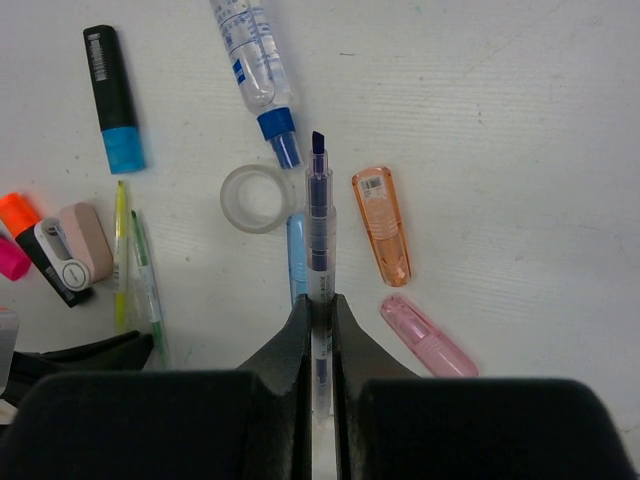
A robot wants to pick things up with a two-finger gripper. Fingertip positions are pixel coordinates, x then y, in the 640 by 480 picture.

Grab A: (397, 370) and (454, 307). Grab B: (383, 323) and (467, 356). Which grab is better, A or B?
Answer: A

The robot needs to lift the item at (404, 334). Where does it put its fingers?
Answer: [[403, 361], [448, 318]]

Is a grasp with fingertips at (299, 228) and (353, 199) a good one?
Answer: No

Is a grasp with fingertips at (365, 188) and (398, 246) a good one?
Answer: No

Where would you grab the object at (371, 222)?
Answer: [[352, 235], [418, 218]]

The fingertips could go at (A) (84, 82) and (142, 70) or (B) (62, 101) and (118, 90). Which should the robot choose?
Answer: A

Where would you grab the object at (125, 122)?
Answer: [[93, 108], [145, 97]]

